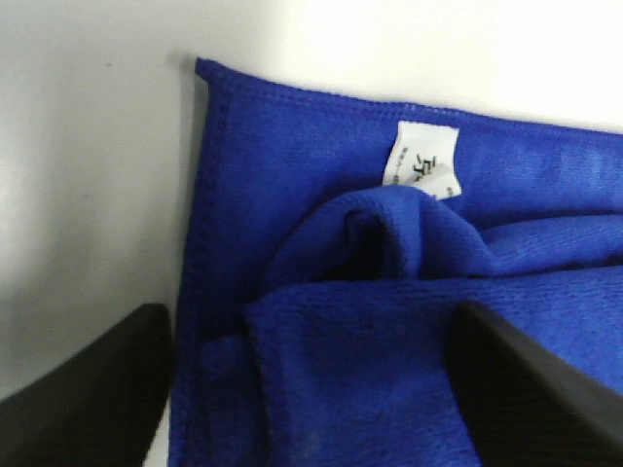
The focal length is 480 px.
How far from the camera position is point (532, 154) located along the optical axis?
0.581 feet

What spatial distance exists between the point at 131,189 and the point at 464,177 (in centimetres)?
10.7

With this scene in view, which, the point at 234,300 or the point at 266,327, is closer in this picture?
the point at 266,327

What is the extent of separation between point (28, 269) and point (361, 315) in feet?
0.253

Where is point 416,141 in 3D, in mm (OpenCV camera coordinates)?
(34, -22, 152)

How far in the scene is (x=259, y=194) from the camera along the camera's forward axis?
13.1cm

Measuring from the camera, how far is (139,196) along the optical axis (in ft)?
0.394

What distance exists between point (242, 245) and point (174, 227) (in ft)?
0.061

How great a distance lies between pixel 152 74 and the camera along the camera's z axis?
0.118 meters

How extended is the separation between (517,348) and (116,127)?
0.101m

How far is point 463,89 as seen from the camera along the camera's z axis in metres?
0.161

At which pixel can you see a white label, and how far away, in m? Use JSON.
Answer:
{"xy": [421, 161], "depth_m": 0.155}

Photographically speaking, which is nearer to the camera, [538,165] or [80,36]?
[80,36]

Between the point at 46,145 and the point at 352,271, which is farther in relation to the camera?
the point at 352,271

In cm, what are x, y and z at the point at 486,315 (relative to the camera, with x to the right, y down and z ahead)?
(4.0, 2.3, 10.9)

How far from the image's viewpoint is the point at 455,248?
129mm

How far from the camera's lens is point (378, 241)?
130 mm

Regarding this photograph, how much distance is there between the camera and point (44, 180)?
110 mm
